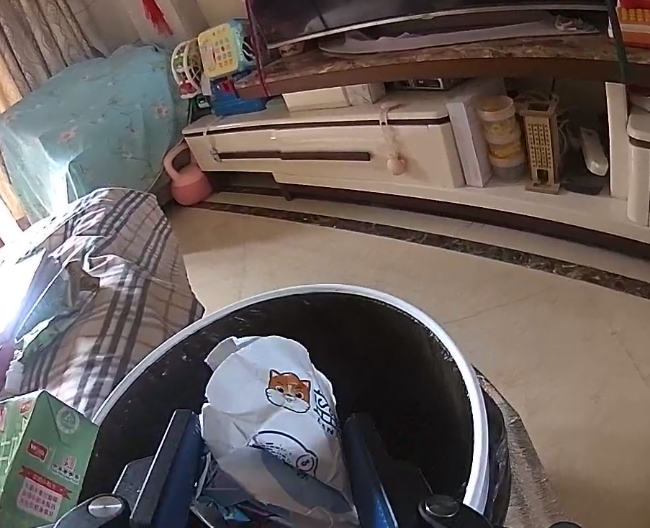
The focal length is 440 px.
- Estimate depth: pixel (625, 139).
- 73.4 cm
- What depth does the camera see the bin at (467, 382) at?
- 16.0 cm
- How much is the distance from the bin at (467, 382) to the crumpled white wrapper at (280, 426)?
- 8.9 cm
